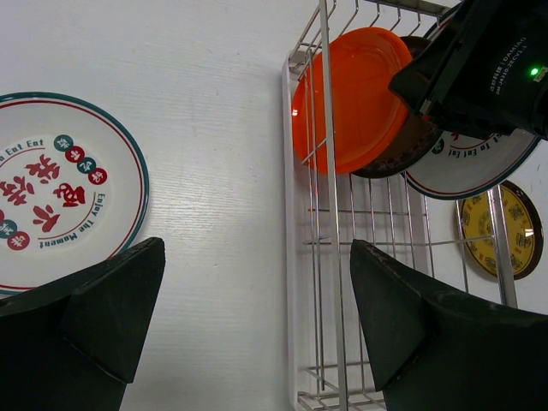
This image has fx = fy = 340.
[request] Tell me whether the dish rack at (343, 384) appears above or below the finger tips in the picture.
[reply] below
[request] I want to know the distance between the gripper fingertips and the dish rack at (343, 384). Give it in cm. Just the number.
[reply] 17
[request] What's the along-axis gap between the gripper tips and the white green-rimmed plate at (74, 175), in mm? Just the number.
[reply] 163
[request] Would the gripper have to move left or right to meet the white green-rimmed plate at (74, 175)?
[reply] left
